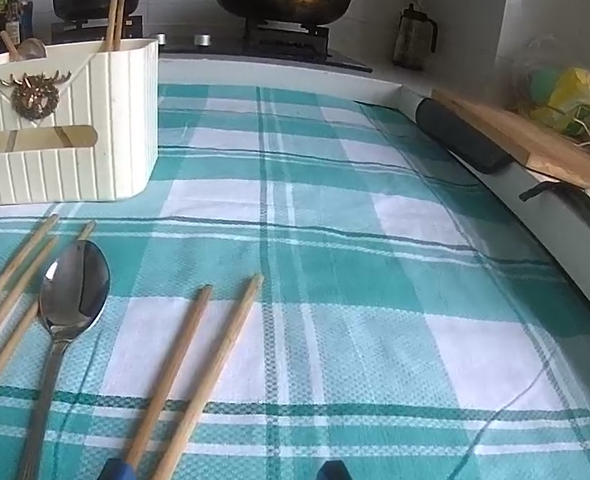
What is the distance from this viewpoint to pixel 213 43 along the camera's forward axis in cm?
91.3

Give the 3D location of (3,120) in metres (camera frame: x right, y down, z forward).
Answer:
(-0.222, -0.110, 0.300)

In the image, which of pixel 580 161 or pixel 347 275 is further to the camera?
pixel 580 161

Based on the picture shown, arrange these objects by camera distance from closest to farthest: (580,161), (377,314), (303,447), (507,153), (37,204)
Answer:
1. (303,447)
2. (377,314)
3. (37,204)
4. (507,153)
5. (580,161)

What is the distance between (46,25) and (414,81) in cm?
104.5

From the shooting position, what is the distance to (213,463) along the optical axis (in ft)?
0.538

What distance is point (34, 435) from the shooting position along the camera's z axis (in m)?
0.154

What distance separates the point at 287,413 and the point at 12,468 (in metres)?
0.124

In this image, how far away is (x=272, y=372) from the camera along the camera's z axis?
0.706ft

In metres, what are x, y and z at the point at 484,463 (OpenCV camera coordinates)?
(0.095, 0.098, 0.183)

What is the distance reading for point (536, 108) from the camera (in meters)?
0.784

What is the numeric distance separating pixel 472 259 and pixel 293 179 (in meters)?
0.179

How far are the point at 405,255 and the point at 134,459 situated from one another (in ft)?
0.822

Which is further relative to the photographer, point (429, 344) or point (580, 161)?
point (580, 161)

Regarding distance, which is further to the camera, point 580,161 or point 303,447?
point 580,161

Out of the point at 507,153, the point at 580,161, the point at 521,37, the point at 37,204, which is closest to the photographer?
the point at 37,204

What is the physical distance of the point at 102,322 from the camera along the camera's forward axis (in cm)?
22.7

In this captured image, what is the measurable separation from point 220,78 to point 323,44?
0.328 m

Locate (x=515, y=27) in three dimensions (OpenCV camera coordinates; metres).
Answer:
(0.480, -0.480, 0.821)

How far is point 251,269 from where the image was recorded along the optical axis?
292 mm

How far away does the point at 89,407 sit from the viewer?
17.6cm

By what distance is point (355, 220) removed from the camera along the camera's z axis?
37.9 cm

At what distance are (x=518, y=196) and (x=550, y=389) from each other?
0.813 ft
